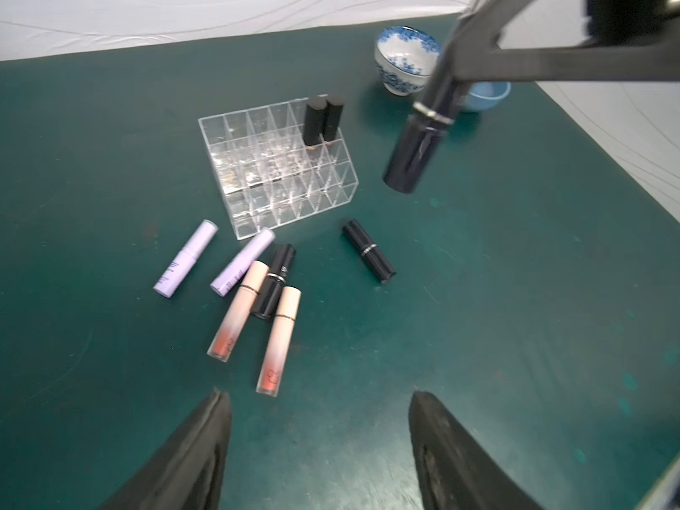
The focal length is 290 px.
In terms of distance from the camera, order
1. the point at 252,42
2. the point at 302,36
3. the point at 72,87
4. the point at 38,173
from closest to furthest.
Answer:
the point at 38,173, the point at 72,87, the point at 252,42, the point at 302,36

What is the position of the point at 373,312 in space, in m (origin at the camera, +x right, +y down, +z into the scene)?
(0.034, 0.056, 0.307)

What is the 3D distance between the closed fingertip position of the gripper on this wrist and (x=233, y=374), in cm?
18.7

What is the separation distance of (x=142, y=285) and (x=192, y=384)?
10.1 cm

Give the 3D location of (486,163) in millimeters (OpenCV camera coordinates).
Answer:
(218, -129, 442)

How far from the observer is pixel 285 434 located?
24.5 centimetres

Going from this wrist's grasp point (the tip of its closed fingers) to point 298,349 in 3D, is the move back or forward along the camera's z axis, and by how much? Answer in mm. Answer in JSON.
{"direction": "forward", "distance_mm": 178}

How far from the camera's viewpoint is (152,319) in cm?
25.3

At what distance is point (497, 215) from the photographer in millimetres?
405

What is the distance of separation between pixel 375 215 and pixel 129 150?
30.0 cm

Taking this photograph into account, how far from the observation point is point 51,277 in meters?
0.245

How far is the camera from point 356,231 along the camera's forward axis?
0.327 meters

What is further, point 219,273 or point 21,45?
point 21,45

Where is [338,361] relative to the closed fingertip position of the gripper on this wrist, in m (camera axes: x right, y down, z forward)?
(0.004, 0.048, 0.182)

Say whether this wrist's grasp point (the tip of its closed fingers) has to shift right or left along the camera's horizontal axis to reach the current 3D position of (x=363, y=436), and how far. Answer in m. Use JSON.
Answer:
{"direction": "right", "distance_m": 0.026}

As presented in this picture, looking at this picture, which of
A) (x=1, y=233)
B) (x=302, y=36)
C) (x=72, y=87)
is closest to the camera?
(x=1, y=233)

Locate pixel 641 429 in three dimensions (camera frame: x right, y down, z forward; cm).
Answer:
(31.1, 16.9, 32.4)

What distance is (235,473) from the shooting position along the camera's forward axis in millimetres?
225

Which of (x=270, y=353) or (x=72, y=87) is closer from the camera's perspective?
(x=270, y=353)

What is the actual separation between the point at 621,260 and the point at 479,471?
0.505 meters

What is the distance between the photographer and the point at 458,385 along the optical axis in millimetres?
297

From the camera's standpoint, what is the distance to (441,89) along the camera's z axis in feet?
0.390

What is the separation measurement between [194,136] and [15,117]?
0.643ft

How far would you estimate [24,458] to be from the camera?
0.197 m

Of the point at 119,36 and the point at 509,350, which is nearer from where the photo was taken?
the point at 509,350

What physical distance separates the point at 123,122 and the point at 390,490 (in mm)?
462

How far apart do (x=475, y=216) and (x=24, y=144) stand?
54.2 centimetres
